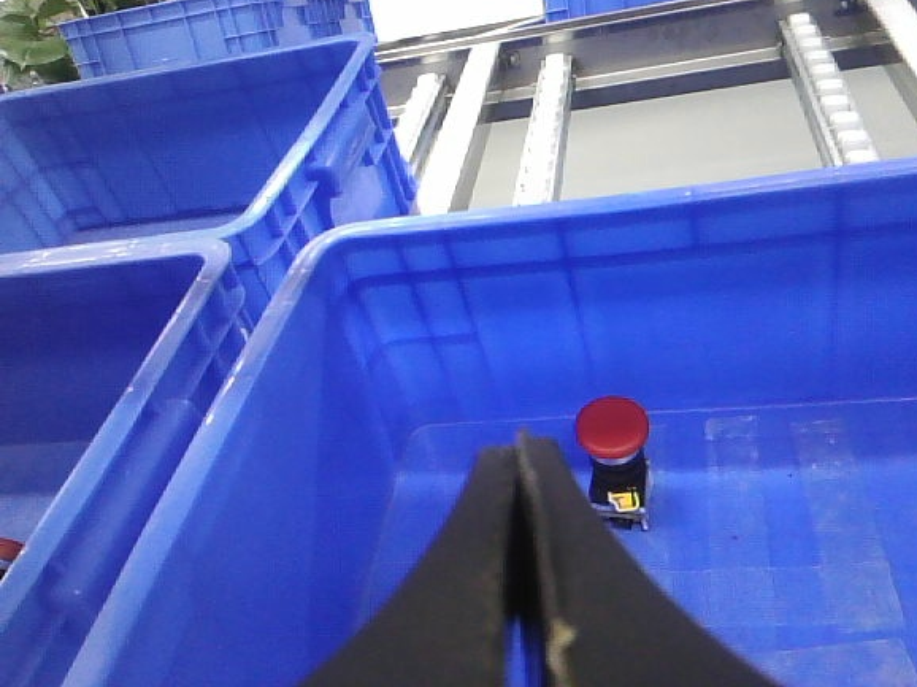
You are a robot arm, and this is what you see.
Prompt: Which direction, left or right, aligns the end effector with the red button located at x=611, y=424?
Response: right

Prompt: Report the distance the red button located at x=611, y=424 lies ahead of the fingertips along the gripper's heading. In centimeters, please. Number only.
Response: 25.5

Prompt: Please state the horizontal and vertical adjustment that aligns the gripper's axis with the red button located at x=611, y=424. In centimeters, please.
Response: 5.1 right, then 13.6 down

